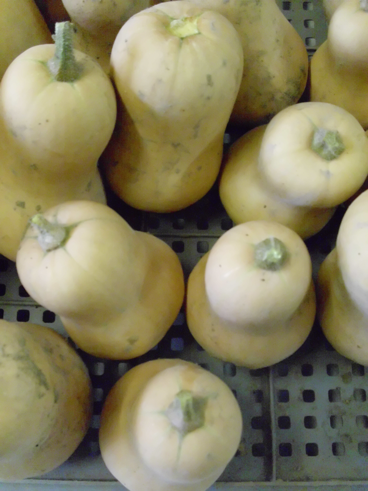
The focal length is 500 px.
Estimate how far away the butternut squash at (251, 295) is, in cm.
37.4
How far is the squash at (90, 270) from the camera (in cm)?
37.2
